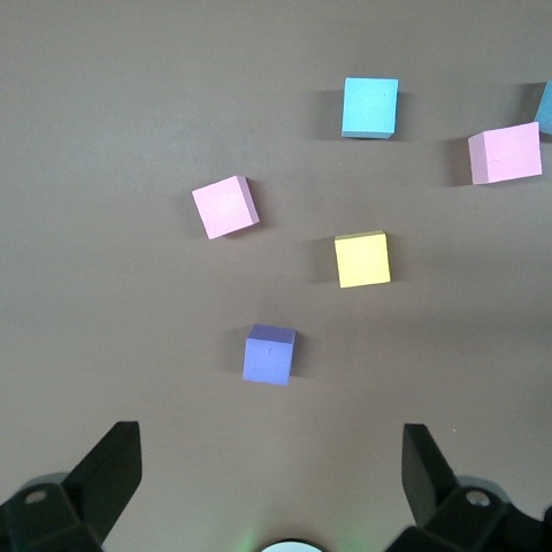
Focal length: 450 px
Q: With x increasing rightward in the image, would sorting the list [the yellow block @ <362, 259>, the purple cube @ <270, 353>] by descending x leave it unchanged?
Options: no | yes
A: yes
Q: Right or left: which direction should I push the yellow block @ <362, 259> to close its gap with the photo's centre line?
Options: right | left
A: left
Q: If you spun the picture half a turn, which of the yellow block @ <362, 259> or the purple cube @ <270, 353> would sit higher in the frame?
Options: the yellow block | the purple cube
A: the purple cube
